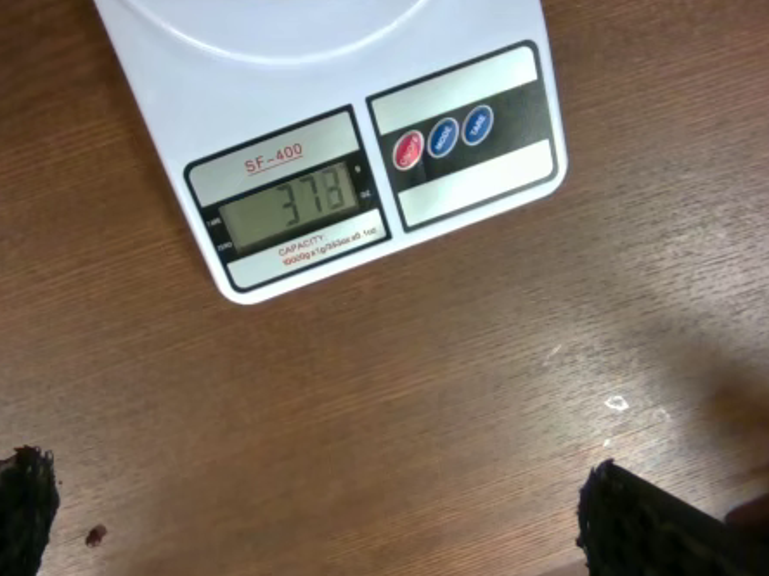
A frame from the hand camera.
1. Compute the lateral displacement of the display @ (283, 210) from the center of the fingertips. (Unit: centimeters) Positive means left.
1.8
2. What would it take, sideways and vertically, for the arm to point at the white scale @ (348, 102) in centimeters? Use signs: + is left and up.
[-0.8, 4.3]
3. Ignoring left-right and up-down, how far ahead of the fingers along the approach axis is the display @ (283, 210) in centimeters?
14.2
